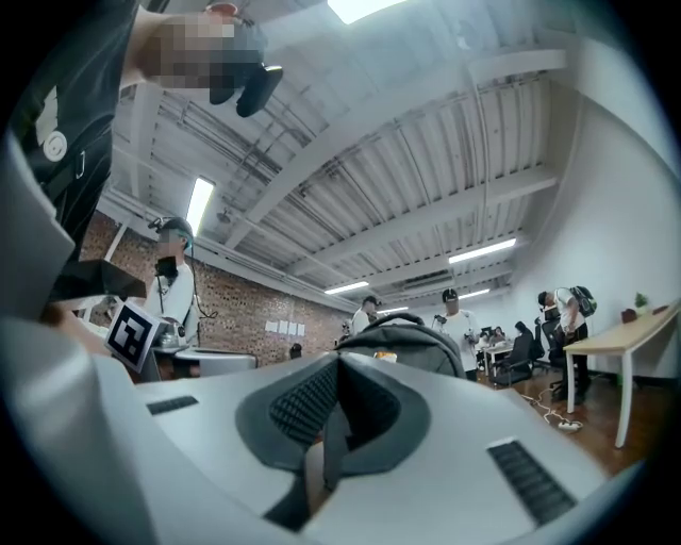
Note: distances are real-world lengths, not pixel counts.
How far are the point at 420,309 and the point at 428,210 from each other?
3536mm

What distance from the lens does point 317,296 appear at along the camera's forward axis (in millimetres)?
4748

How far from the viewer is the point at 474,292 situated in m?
4.073

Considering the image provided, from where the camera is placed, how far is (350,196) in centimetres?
213.5

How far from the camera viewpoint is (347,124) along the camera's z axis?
3.811 feet

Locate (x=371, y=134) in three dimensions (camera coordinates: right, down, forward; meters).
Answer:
(0.339, -1.420, 1.355)

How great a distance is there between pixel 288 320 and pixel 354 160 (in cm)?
387.9

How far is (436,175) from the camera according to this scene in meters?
1.713

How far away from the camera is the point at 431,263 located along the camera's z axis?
3470mm

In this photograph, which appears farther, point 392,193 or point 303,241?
point 303,241

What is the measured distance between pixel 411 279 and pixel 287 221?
12.065 ft

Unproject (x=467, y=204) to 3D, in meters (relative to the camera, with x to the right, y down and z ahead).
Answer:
(1.746, -0.912, 1.758)

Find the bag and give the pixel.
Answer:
(410, 341)

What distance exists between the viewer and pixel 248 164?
163.2 centimetres

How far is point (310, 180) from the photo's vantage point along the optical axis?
1.898 m

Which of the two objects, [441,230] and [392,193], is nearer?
[392,193]

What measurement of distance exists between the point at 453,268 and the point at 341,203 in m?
3.566

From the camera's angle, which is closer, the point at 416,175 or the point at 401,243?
the point at 416,175
